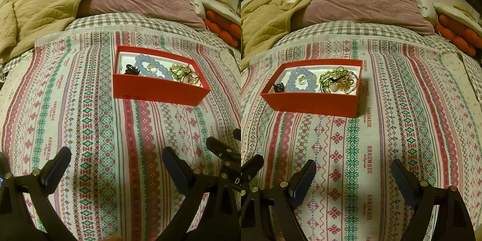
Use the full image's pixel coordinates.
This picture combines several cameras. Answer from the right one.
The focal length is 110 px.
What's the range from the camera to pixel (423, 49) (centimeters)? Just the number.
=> 30.0
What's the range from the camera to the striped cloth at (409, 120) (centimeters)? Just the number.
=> 18.8
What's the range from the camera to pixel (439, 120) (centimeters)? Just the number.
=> 19.6
